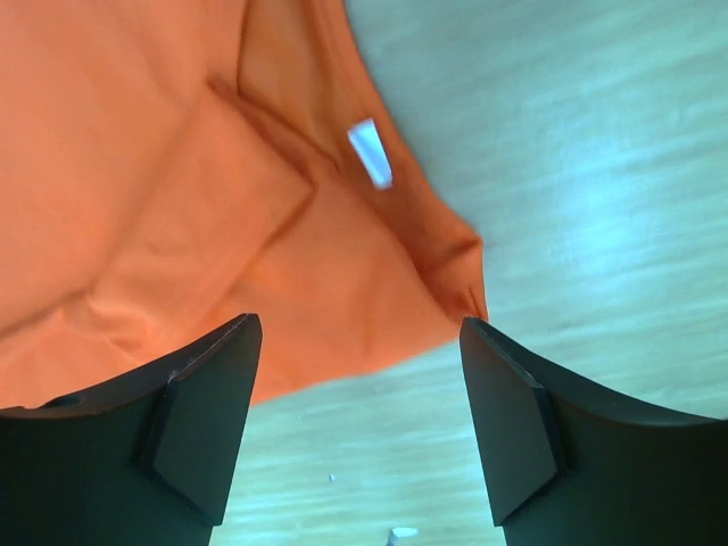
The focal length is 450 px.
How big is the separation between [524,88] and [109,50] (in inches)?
7.48

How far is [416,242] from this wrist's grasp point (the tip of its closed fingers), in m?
0.079

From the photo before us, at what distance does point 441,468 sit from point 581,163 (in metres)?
0.187

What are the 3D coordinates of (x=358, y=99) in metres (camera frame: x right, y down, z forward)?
(-0.003, -0.077, 0.197)

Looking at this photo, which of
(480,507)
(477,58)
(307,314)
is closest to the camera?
(477,58)

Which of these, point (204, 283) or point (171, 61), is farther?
point (204, 283)

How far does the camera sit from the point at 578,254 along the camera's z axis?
8.16 inches

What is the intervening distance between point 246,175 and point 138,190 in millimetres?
61

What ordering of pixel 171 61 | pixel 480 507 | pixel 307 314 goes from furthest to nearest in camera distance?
pixel 480 507 → pixel 307 314 → pixel 171 61

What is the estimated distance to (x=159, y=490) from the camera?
0.261ft

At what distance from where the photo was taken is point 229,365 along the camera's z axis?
11.7cm

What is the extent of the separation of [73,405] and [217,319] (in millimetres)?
185

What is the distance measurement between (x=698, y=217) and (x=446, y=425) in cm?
16.2

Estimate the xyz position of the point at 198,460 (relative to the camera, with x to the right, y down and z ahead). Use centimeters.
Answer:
(-3.7, 4.1, 9.7)

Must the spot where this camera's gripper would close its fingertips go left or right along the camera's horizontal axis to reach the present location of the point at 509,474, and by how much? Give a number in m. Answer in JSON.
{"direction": "right", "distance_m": 0.035}

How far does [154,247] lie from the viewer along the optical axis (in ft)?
0.793

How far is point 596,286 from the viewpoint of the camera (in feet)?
0.694

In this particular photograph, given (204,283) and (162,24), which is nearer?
(162,24)

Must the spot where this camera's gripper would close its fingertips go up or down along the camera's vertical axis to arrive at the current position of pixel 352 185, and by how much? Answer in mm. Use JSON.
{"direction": "up", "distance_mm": 59}

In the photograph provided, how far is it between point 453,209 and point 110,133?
0.174m

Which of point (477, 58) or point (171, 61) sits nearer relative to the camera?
point (477, 58)

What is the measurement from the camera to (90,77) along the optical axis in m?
0.213

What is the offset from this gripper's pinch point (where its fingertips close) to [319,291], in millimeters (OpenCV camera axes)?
(-22, -8, 86)

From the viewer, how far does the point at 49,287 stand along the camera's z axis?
26.3 centimetres

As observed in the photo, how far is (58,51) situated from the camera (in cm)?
21.1

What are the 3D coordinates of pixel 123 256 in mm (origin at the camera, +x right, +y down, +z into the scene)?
(-135, -9, 247)

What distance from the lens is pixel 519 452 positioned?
3.69 inches
